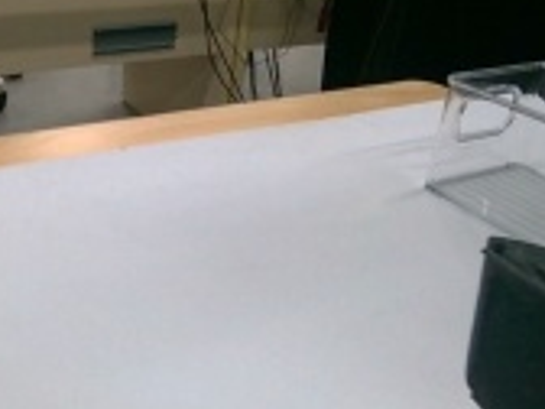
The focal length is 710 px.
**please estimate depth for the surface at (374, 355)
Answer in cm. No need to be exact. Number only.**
32

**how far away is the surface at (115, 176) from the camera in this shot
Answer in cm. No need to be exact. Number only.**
44

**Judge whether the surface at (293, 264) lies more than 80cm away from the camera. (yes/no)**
no

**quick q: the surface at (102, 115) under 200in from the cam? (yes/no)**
yes

